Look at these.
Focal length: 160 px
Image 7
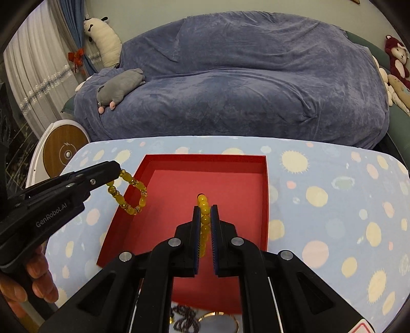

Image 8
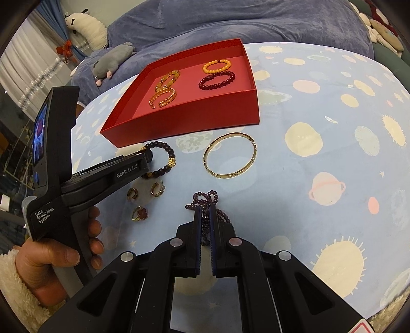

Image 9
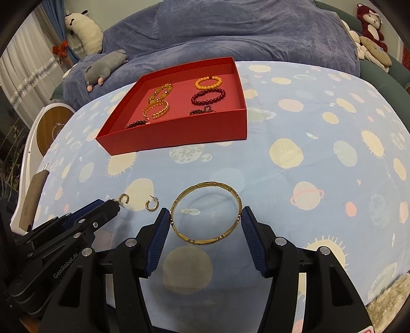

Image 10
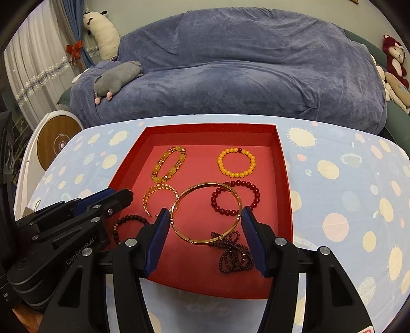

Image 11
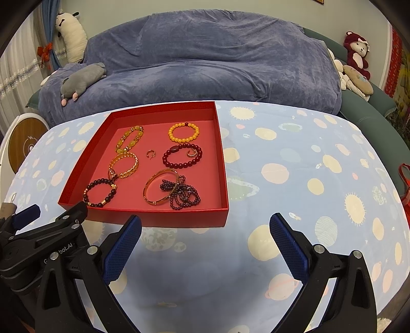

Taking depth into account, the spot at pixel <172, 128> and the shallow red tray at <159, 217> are 20.8 centimeters apart.
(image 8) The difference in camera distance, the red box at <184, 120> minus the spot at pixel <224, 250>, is 11.7 centimeters.
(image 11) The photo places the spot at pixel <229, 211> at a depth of 20.5 centimeters.
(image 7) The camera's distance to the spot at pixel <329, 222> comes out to 20.1 centimeters.
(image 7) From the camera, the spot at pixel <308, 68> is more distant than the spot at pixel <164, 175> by 36.6 centimeters.
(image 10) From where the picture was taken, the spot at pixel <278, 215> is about 18.4 centimeters away.
